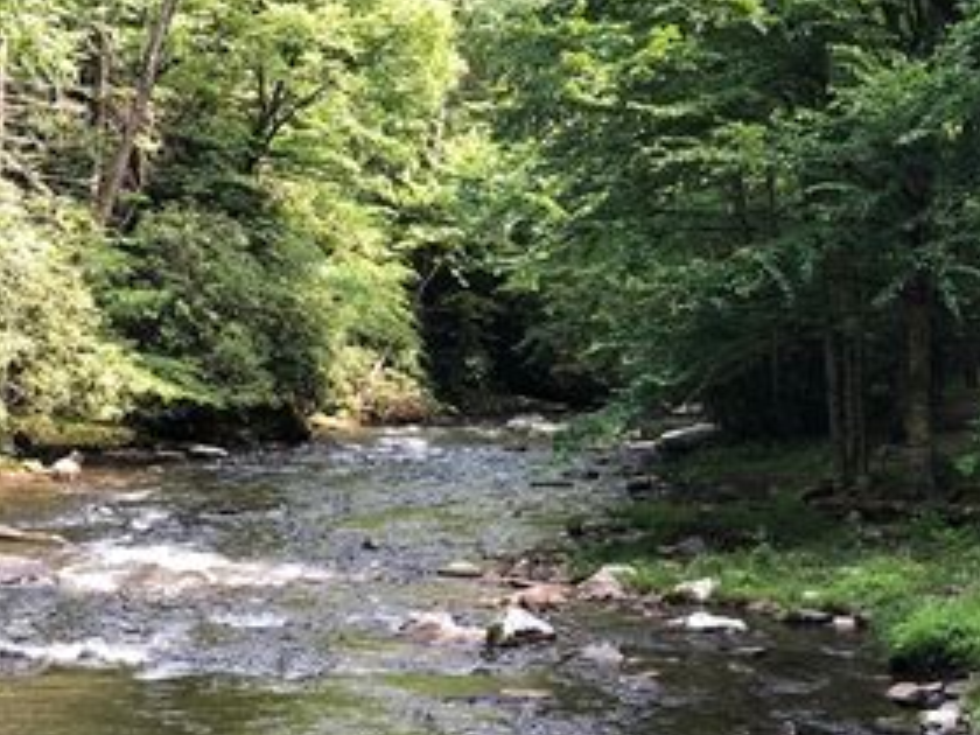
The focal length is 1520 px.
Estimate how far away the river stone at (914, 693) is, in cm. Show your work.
Edges: (884, 694), (944, 694)
Physical size ~ 40.2 cm
Size in the image = 944 - 884 = 60 px
Depth = focal length * physical size / size in the image = 1520 * 40.2 / 60 = 1018.4 cm
